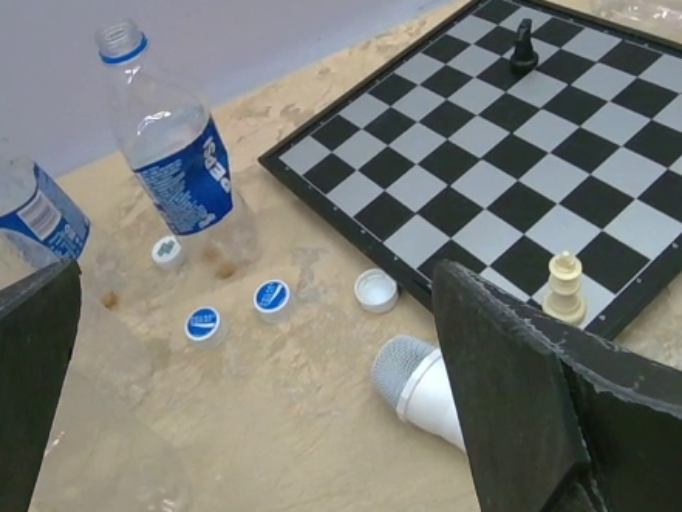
Query: Along the camera's left-right direction, which way would the white cap at pixel [376, 291] have to move to get farther from the bottle at pixel [170, 141]: right or left? Return JSON.
Result: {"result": "right"}
Query: Were the bottle at pixel [170, 141] exchanged with an item placed at the very middle of the picture, in which direction, right or left, would the item be carried? Return JSON.
Result: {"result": "left"}
Query: Scanning this photo from top to bottom, which of the white cap at pixel [376, 291] or the bottle at pixel [170, 141] do you reach last? Return JSON.
Result: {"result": "the white cap"}
Query: If y increases upward from the bottom of the image, is the y of the bottle at pixel [170, 141] minus the y of the white cap at pixel [376, 291] negative or positive? Return JSON.
Result: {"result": "positive"}
Query: Which would take more copies to span the length of a table: the bottle at pixel [170, 141] or the white cap at pixel [376, 291]? Return JSON.
Result: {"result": "the white cap"}
